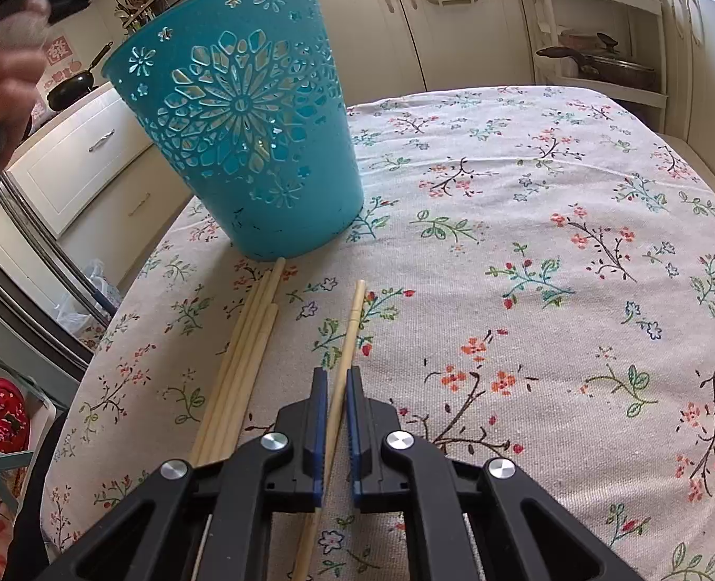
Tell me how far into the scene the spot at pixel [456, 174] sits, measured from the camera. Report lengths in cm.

about 20.9 centimetres

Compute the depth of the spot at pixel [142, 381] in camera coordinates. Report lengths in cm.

about 16.0 centimetres

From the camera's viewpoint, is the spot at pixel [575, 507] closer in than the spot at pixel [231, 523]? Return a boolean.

false

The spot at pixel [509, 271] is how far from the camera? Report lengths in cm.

about 14.4 centimetres

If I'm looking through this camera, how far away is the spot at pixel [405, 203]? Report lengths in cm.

about 20.1 centimetres

